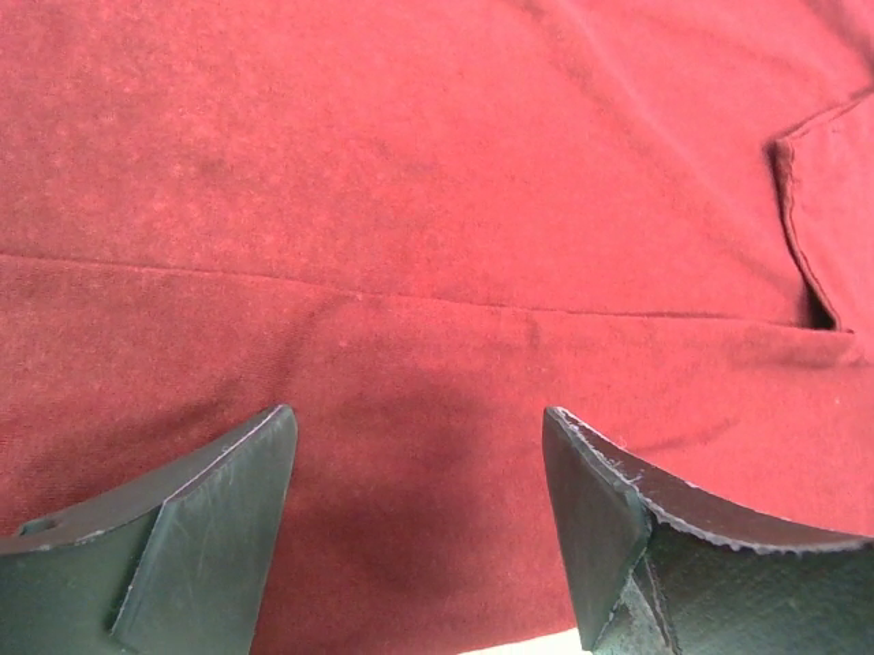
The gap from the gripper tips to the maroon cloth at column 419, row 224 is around 0.066 m.
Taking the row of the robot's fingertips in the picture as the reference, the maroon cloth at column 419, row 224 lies above it.
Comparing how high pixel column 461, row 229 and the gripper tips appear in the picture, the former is higher.
